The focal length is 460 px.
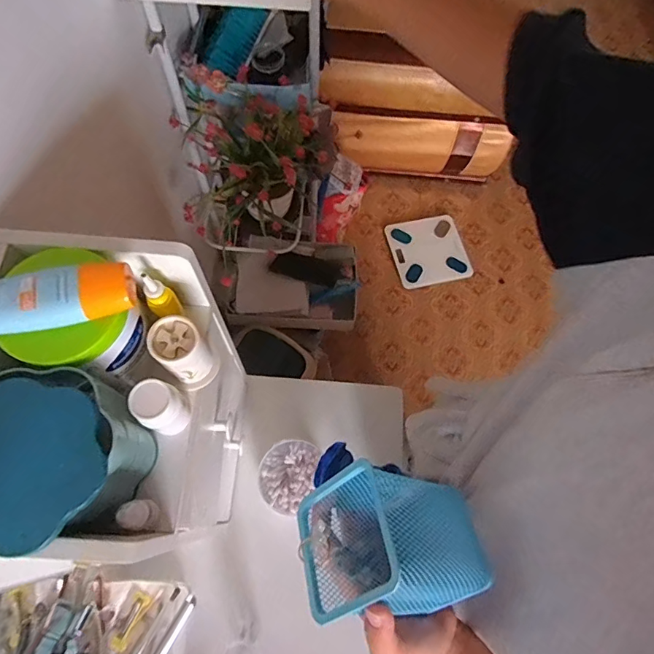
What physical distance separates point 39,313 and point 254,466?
455 mm

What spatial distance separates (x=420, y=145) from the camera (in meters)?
1.598

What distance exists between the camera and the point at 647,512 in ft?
0.748

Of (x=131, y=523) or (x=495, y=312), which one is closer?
(x=131, y=523)

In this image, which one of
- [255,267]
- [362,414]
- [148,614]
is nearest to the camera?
[148,614]

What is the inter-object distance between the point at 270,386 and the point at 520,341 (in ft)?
3.953

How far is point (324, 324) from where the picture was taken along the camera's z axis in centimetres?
121.5

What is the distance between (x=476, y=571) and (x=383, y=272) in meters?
1.431

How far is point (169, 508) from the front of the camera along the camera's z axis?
0.383 meters

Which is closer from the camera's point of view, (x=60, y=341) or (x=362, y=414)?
(x=60, y=341)

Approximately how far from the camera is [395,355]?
62.00 inches

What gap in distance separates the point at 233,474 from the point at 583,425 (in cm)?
52.6

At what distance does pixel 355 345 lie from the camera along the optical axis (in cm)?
155.9

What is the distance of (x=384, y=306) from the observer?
5.387ft

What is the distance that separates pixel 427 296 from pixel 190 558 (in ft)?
4.165

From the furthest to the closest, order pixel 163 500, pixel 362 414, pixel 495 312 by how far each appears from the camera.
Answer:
pixel 495 312, pixel 362 414, pixel 163 500

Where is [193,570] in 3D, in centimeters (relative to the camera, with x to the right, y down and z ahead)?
(-17.6, 32.1, 60.9)

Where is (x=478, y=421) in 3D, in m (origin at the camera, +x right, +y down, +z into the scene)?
(0.163, 0.102, 0.498)

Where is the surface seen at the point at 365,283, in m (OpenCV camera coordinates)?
(0.138, -0.156, 1.659)

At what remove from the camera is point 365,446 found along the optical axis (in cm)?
72.1

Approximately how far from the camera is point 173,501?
15.22 inches

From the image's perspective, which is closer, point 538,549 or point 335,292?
point 538,549

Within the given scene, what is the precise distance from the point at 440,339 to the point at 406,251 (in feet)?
1.139
